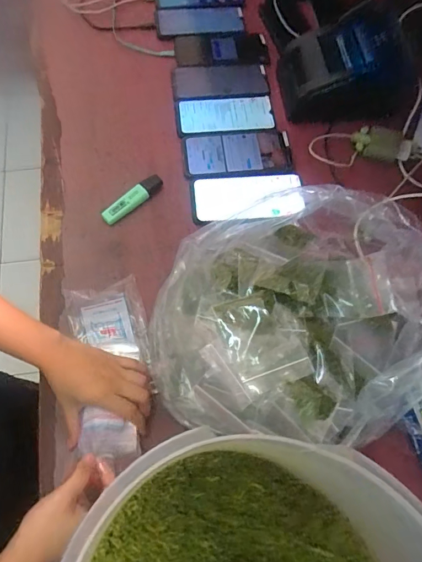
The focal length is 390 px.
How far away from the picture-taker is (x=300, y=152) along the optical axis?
2.081 ft

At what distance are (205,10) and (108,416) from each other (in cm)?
72.7

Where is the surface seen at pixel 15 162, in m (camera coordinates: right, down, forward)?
(-0.765, -0.463, 1.431)

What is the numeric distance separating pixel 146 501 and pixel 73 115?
1.972 ft

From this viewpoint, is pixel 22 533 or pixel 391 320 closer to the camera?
pixel 22 533

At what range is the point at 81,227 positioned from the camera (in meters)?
0.56

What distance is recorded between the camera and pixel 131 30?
27.22 inches

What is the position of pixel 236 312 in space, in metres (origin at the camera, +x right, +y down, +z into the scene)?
(0.025, 0.032, 0.418)

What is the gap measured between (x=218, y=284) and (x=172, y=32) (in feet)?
1.72

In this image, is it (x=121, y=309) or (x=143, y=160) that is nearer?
(x=121, y=309)

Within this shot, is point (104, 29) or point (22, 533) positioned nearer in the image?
point (22, 533)

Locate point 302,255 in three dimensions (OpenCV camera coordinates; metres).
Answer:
(0.101, -0.031, 0.462)

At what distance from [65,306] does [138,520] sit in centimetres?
30.1

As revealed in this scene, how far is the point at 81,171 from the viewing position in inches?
23.76

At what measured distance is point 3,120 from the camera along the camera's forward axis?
57.40 inches

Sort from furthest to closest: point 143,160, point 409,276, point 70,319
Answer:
point 143,160 > point 70,319 > point 409,276

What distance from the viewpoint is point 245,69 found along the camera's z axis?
68.3 cm

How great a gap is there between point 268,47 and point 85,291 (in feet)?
1.75

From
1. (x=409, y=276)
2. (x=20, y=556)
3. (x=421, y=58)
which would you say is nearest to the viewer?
(x=20, y=556)

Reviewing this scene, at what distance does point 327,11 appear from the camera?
76.7cm

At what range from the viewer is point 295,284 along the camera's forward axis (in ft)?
1.40

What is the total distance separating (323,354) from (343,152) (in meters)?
0.37

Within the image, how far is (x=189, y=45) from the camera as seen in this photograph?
0.69 metres
